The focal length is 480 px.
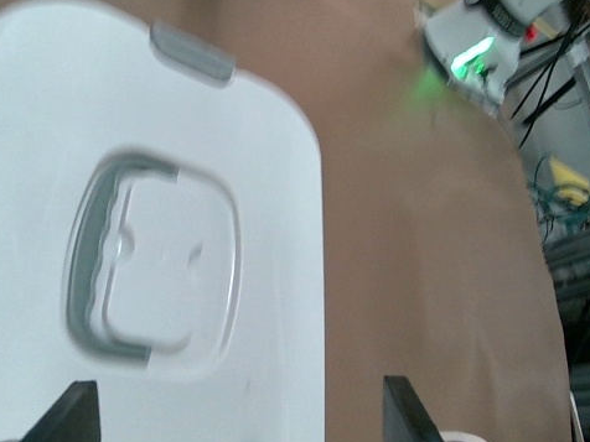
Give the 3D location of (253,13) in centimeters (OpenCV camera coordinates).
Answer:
(-5.7, -28.5, 64.6)

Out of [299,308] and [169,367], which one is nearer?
[169,367]

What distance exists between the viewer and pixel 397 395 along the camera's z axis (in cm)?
13.8

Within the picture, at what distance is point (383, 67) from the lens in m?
0.79

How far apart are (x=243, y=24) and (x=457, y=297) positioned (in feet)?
1.55

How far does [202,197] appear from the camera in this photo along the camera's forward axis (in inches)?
11.72

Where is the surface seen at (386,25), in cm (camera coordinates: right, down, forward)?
(16.2, -34.9, 85.1)

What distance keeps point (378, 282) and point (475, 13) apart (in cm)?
55.4

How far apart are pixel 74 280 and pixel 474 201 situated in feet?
2.29

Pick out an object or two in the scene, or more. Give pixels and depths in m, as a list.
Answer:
- lid (22, 275): 0.225 m

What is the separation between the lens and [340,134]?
65.6cm

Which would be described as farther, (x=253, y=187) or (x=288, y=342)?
(x=253, y=187)

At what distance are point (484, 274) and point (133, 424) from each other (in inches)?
24.63

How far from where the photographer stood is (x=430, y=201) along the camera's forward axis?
0.73 metres

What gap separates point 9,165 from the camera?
237 mm

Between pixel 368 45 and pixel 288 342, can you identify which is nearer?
pixel 288 342

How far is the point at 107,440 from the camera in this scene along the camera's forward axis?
0.726 feet

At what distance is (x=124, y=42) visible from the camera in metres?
0.29
